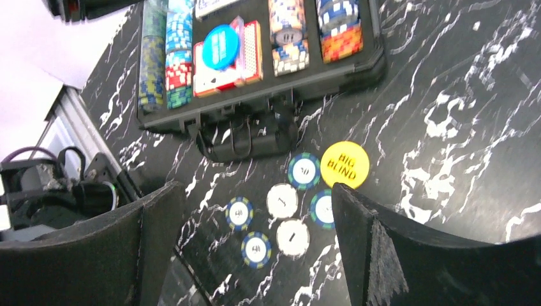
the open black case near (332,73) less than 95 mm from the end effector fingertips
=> no
